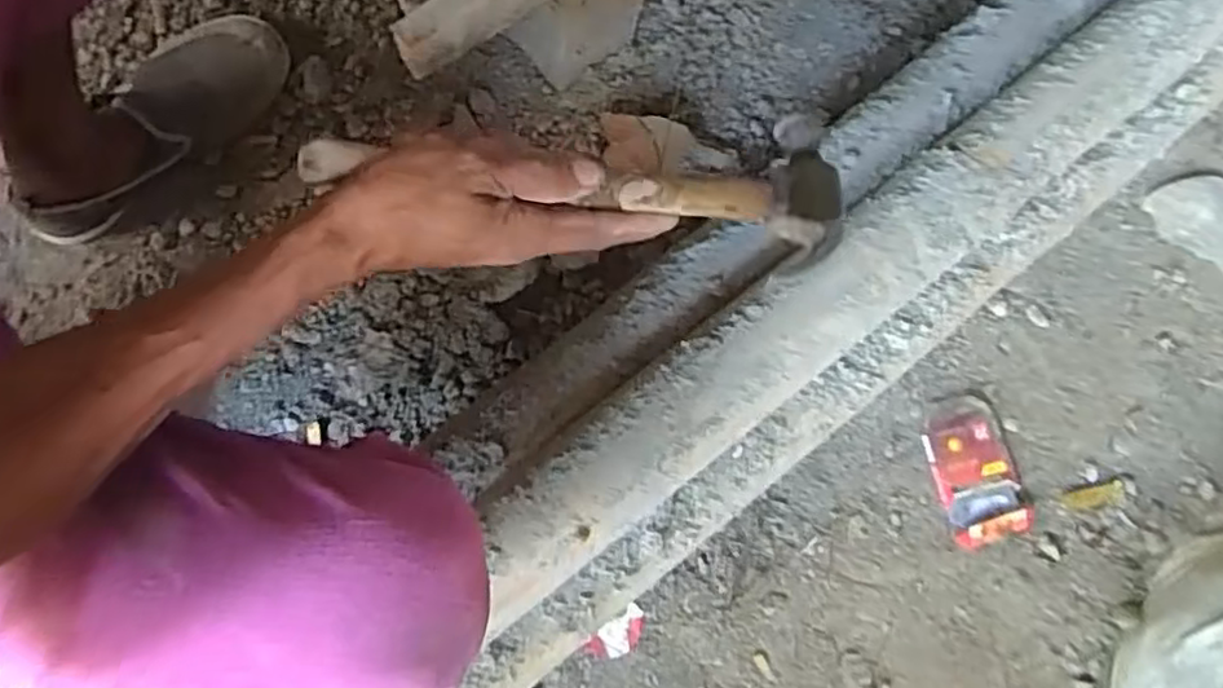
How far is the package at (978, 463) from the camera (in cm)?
74.9
